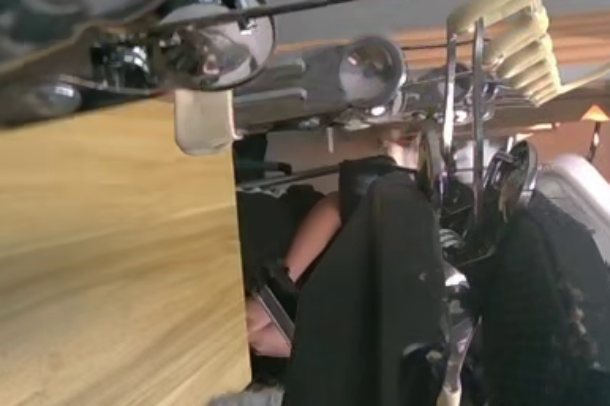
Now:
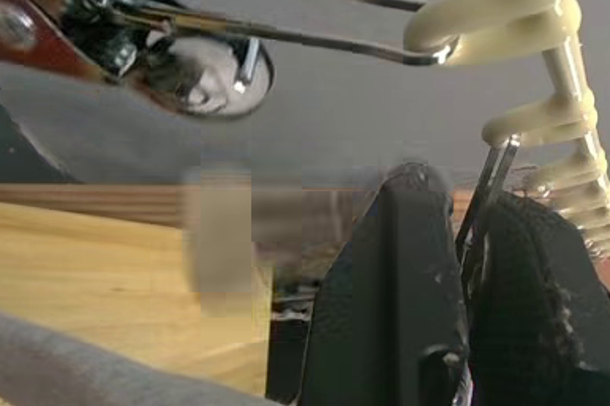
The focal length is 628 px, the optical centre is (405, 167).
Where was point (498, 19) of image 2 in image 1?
moved
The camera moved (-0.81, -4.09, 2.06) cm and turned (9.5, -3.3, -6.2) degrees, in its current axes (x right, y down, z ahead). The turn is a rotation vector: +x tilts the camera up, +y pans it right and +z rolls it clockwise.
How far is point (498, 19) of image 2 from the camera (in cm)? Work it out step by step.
Same point in image 1: it moved, so can't triangulate
Depth ≈ 8.3 cm
